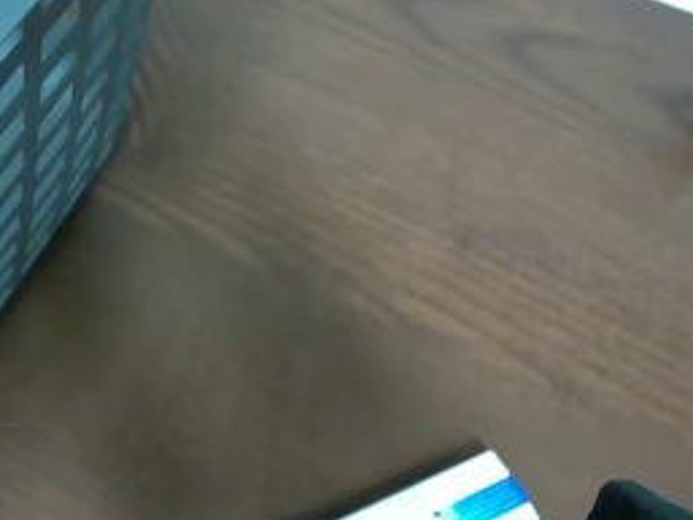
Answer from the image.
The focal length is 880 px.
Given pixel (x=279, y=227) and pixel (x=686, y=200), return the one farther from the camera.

Pixel (x=686, y=200).

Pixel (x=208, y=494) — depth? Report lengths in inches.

16.7 in.

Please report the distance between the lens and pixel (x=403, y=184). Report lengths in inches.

21.7 in.

